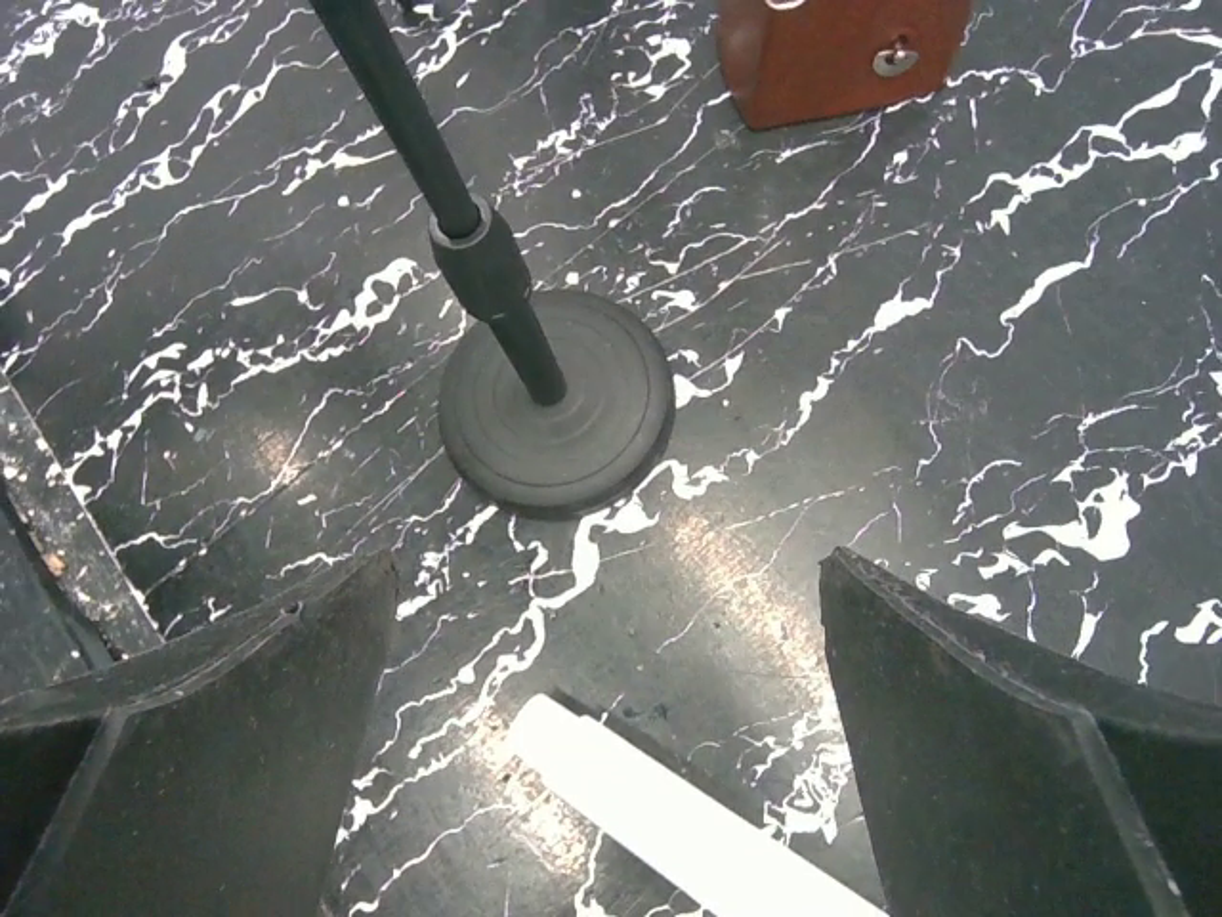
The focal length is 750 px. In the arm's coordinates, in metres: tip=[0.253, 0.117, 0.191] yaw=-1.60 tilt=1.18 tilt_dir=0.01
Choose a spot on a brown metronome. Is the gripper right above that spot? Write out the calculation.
Brown metronome: at (799, 58)
Going straight down, the gripper lands at: (651, 641)
Gap right in the picture ≈ 0.074 m
Gap up in the picture ≈ 0.258 m
Picture right, in the arm's axes = (cos(yaw), sin(yaw)) = (cos(-1.60), sin(-1.60)) = (-0.029, -1.000)
Picture up, in the arm's axes = (-sin(yaw), cos(yaw)) = (1.000, -0.029)
Move = gap right × picture right + gap up × picture up = 0.074 × (-0.029, -1.000) + 0.258 × (1.000, -0.029) = (0.256, -0.081) m
Goal = tip + move = (0.253, 0.117) + (0.256, -0.081) = (0.509, 0.036) m
Length of the move = √(0.256² + (-0.081)²) = 0.269 m
Lined up (within 0.02 m)? 0.269 ≥ 0.02, so no
